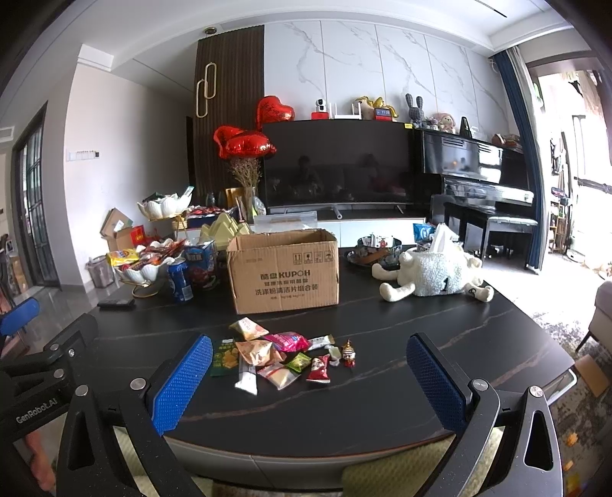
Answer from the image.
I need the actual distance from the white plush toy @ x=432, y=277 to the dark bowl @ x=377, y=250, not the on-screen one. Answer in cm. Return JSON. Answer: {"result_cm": 21.1}
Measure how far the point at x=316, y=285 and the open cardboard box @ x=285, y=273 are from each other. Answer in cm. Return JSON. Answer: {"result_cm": 7.3}
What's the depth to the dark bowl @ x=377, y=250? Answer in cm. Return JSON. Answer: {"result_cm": 69.1}
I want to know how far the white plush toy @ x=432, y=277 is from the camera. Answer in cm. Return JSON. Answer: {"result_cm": 51.6}
